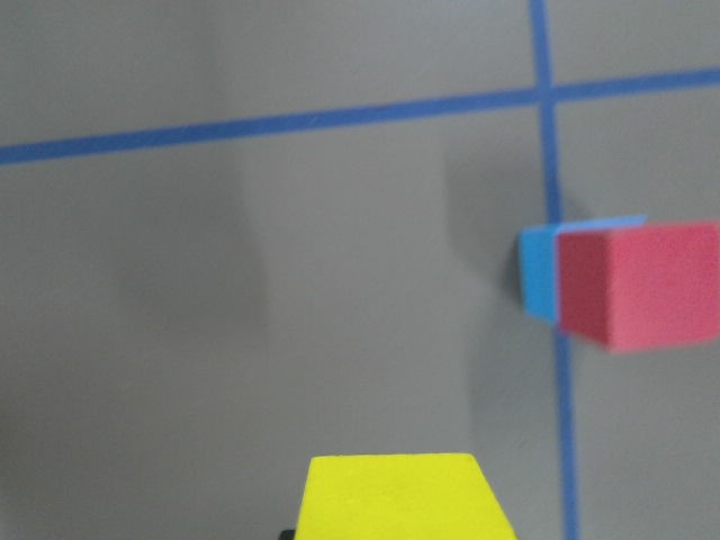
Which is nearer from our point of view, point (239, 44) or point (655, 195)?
point (239, 44)

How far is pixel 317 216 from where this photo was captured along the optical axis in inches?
12.19

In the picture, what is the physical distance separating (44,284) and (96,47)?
0.452ft

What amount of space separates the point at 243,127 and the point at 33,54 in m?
0.122

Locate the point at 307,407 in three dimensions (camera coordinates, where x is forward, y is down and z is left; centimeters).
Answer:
(31.9, 8.3, 3.2)

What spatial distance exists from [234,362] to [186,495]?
8.7 centimetres

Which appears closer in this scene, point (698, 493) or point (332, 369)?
point (332, 369)

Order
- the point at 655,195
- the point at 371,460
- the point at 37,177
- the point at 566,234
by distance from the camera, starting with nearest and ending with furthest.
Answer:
the point at 371,460
the point at 566,234
the point at 37,177
the point at 655,195

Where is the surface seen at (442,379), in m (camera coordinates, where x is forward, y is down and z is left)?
(0.323, 0.066, -0.051)

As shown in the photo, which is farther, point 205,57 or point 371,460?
point 205,57

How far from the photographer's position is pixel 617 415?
1.086 feet

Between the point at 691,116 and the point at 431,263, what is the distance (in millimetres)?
184

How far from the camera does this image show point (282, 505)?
1.057ft

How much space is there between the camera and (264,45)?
300mm

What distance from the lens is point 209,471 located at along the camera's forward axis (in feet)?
1.041

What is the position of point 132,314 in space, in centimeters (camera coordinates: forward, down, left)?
(30.6, 2.5, 13.4)

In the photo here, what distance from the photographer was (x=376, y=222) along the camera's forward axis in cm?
31.2

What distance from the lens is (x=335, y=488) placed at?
0.470ft

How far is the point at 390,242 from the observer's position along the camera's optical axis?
0.314 meters

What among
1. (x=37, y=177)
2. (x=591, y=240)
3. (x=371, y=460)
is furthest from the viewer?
(x=37, y=177)

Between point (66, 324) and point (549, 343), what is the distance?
0.290 metres

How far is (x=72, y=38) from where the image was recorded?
292 millimetres

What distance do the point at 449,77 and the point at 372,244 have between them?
109 millimetres
